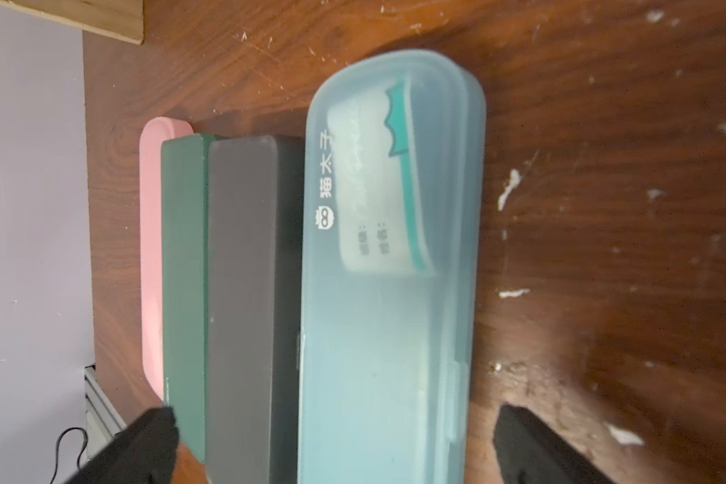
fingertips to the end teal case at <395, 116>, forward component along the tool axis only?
6.9 centimetres from the fingertips.

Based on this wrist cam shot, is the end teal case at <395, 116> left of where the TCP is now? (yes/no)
no

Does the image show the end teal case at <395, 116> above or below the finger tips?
In the image, the end teal case at <395, 116> is above the finger tips.

